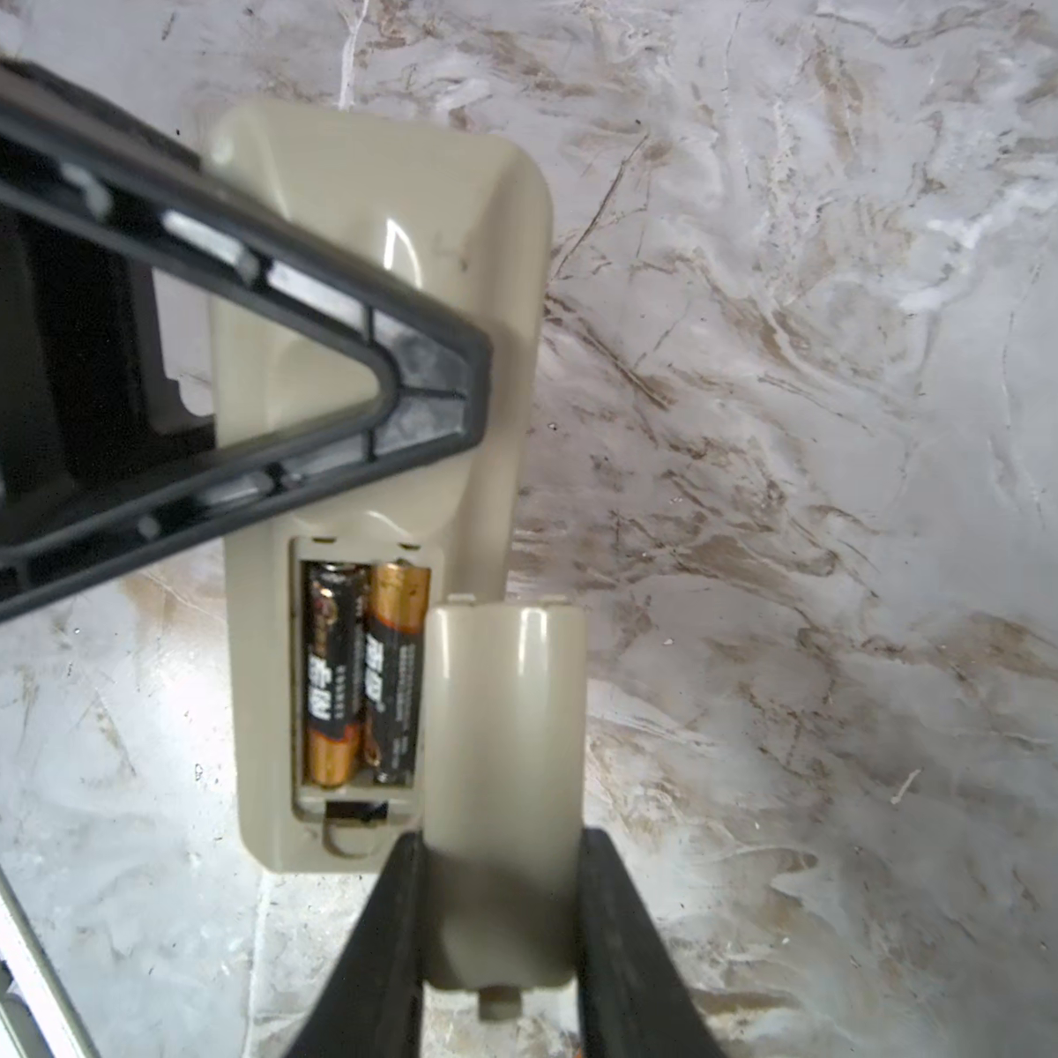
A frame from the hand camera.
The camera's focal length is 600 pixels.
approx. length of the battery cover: 5.3cm
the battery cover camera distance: 8.5cm
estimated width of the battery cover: 2.4cm
